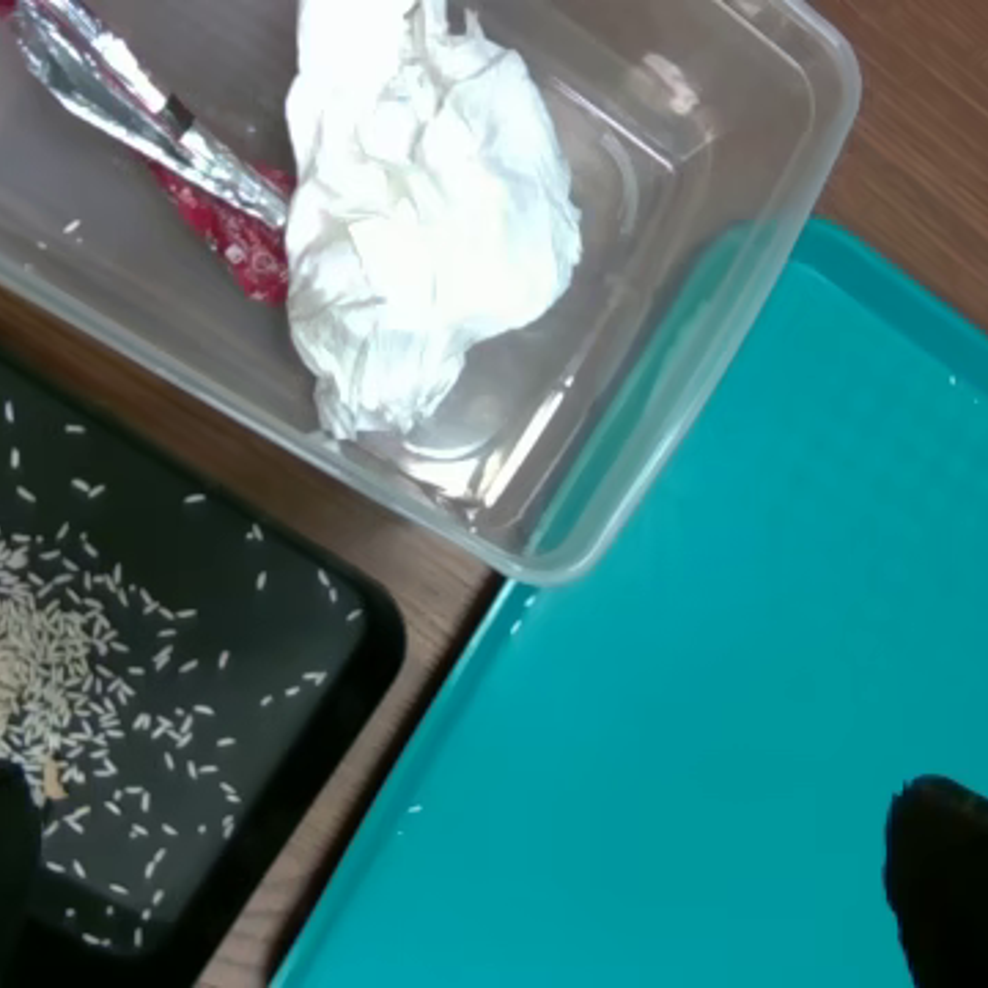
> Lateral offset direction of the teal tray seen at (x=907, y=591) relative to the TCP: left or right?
right
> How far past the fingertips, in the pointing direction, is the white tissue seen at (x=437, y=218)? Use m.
0.233 meters
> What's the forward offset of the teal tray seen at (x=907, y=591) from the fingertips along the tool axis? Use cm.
26.2 centimeters
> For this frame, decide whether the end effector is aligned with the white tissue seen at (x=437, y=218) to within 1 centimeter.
no
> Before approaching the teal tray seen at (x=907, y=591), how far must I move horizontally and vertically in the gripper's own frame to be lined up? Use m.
0.193 meters right / 0.136 meters down
